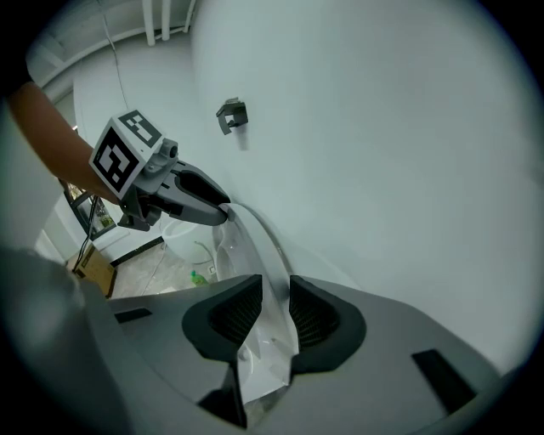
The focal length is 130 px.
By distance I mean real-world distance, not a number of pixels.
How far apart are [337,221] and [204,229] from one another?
94.5cm

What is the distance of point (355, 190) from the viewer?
0.302 metres

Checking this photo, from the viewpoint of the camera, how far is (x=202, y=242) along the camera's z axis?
0.976 metres

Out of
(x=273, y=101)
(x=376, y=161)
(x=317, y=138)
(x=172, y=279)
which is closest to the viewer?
(x=376, y=161)

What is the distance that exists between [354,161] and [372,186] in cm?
7.5

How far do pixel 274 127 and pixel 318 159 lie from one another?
0.224 m

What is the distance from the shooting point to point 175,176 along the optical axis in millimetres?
153

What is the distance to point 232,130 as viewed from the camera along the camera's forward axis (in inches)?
28.50

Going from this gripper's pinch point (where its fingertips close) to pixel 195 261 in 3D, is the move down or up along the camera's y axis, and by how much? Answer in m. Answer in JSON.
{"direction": "down", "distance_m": 0.384}

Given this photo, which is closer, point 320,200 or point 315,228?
point 320,200

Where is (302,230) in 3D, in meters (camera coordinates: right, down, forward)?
(0.131, 0.074, 0.580)

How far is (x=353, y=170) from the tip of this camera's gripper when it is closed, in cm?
31.7

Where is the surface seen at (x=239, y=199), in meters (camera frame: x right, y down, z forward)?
(-0.329, -0.147, 1.205)

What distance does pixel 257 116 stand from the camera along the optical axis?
0.481 metres

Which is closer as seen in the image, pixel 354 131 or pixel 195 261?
pixel 354 131

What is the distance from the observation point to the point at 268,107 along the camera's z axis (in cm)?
40.9

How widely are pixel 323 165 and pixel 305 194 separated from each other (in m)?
0.136

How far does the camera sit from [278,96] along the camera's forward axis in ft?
1.136

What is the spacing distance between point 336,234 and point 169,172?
47.1 cm

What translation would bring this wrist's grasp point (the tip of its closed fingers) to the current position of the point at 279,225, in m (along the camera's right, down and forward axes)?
(0.039, 0.011, 0.641)

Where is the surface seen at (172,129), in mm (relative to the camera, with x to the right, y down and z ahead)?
(-1160, -981, 1100)

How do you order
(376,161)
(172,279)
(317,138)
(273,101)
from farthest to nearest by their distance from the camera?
(172,279) → (273,101) → (317,138) → (376,161)

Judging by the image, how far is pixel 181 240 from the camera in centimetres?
88.2

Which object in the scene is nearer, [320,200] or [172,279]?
[320,200]

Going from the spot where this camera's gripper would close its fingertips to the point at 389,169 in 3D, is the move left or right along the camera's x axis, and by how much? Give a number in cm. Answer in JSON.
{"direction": "right", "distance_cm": 25.4}

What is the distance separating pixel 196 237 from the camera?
93.2 cm

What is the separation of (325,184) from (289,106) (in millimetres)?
277
